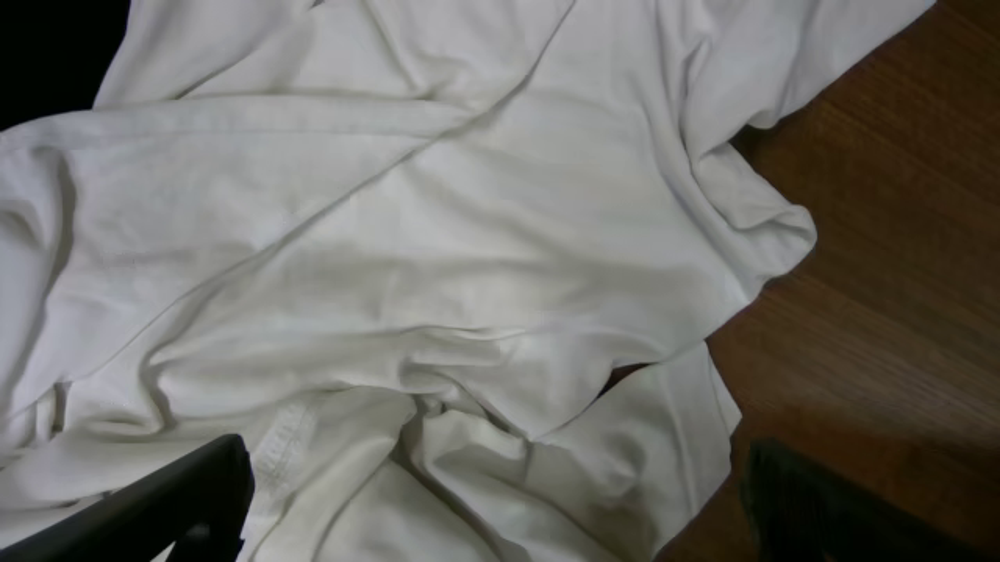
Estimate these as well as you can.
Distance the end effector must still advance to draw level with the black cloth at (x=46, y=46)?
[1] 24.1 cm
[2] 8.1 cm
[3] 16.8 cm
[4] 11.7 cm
4
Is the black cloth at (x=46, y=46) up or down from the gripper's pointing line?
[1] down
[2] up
2
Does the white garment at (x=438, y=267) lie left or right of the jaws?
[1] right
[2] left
2
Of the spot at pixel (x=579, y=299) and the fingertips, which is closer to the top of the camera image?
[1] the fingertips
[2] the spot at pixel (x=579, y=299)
2
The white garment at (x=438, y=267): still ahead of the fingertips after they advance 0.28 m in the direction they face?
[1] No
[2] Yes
1
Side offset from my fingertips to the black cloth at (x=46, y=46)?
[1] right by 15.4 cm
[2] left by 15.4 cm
2
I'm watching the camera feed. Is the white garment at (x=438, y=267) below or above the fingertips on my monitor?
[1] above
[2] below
1
